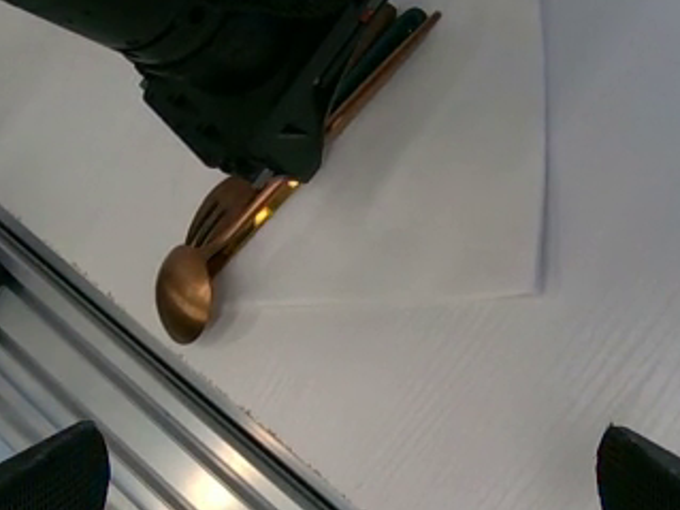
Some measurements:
The Euclidean distance from the round spoon bowl near [184, 287] to the spot at [30, 248] measures thirteen centimetres.
The distance from the camera to the round spoon bowl near [184, 287] is forty-four centimetres.
In camera coordinates, the spot at [75, 129] has a depth of fifty centimetres.
The distance from the camera to the spot at [30, 248] is fifty centimetres.
